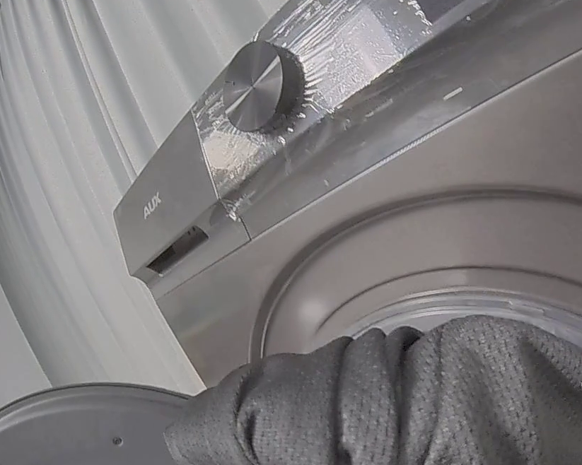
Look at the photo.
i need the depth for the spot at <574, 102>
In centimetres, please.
roughly 13.9 cm

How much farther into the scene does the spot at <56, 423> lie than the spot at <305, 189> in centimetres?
roughly 4.8 cm

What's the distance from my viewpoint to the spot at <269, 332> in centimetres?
roughly 33.4 cm

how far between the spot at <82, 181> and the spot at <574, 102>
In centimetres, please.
roughly 172.9 cm

